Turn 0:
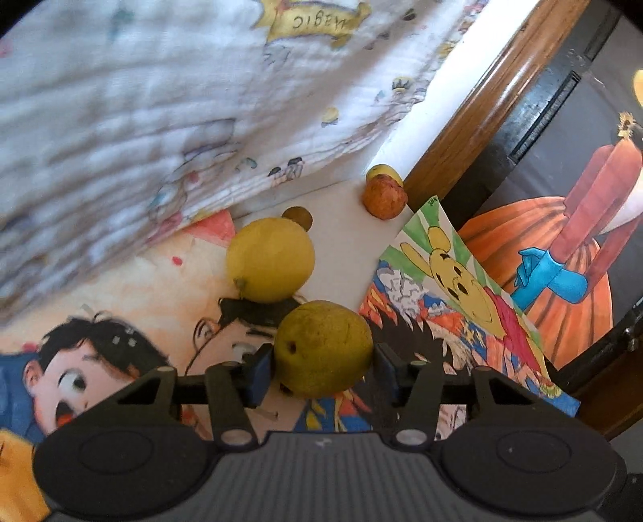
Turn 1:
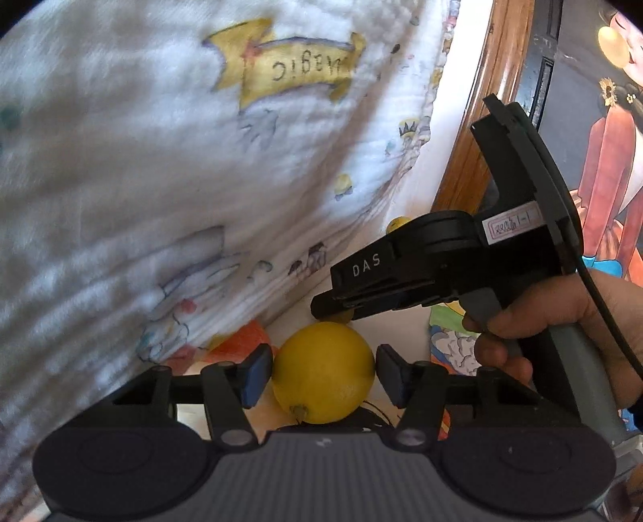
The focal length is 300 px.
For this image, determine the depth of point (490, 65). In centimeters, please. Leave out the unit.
32.5
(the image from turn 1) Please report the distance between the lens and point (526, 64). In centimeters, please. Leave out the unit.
43.2
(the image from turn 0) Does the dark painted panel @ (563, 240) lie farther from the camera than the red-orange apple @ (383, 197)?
yes
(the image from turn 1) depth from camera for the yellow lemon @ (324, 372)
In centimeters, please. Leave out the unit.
12.5
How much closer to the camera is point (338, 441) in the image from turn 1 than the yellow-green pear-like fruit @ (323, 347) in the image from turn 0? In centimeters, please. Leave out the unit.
6.6
